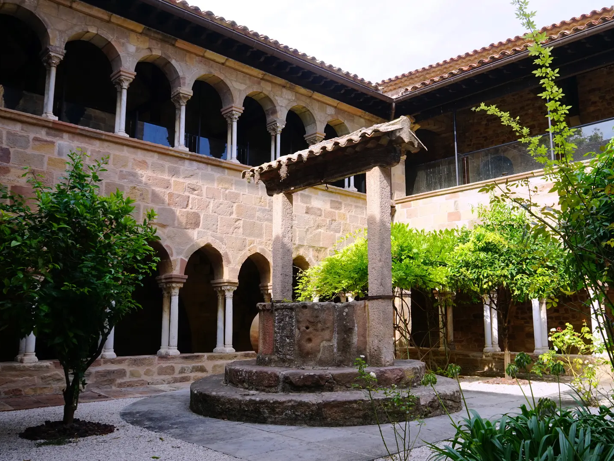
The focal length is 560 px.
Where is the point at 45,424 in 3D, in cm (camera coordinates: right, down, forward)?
(-224, 166, 496)

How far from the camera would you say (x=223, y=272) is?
968 cm

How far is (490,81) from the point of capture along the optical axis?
10.8m

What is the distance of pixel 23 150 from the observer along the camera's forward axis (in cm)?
792

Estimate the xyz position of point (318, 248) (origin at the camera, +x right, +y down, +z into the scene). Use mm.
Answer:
(235, 344, 10890)

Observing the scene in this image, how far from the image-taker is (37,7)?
8.19 meters

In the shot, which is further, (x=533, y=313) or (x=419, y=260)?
(x=533, y=313)

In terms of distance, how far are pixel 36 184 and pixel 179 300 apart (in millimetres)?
8585

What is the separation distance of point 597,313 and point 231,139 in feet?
27.5

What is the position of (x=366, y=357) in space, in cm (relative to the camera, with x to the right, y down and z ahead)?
(59, 124, 547)

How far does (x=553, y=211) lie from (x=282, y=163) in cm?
413

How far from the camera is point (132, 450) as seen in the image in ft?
13.6

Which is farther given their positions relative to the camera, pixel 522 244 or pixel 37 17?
pixel 37 17

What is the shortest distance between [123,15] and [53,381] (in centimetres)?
554

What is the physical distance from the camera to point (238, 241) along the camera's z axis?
32.5ft

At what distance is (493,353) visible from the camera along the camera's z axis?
987cm

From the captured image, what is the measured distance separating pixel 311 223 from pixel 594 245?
788 cm

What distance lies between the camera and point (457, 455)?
281 cm

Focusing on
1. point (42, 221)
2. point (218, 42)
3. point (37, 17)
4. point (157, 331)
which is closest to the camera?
point (42, 221)

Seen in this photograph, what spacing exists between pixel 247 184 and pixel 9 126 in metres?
3.79

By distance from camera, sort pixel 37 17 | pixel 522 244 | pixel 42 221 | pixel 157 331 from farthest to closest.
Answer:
pixel 157 331 → pixel 37 17 → pixel 42 221 → pixel 522 244

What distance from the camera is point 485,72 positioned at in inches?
414

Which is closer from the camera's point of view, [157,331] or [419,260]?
[419,260]
